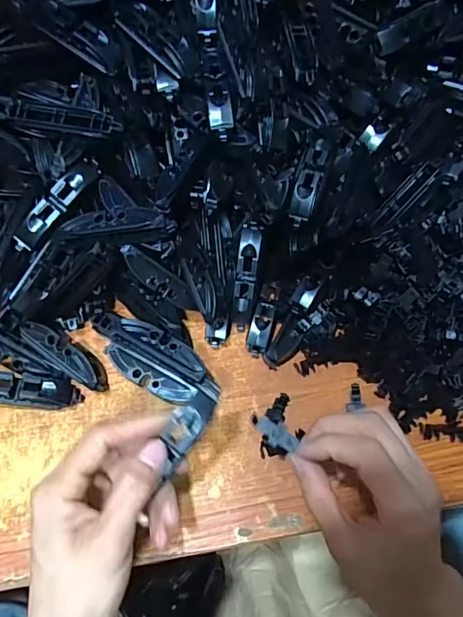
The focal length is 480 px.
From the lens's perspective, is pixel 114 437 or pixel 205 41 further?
pixel 205 41

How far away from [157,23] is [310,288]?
0.212 m

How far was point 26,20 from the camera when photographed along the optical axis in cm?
33.2

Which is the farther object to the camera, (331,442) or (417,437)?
(417,437)

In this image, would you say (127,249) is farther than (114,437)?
Yes

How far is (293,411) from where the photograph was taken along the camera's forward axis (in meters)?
0.343

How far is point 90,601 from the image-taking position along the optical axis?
22.1 cm

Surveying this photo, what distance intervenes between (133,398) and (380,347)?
18.1 cm

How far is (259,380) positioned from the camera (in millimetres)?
357

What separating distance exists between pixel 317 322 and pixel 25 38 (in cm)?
29.4

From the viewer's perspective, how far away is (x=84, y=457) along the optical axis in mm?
245

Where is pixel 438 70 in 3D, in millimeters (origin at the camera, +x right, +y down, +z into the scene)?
(173, -200, 398)

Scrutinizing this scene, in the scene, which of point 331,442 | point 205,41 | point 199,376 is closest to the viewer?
point 331,442

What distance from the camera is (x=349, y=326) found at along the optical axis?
1.193 feet

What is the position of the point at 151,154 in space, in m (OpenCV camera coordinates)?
(-0.057, -0.110, 0.340)

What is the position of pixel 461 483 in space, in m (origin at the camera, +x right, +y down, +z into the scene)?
(0.156, 0.118, 0.322)

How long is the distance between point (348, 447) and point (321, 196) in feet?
0.621

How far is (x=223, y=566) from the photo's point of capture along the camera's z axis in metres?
0.644

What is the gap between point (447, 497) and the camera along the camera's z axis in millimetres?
320

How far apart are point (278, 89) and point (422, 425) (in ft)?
0.856

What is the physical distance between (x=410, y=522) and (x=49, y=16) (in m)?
0.378

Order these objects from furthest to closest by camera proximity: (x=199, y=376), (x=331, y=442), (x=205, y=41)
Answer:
(x=205, y=41) → (x=199, y=376) → (x=331, y=442)

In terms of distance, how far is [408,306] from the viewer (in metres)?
0.348
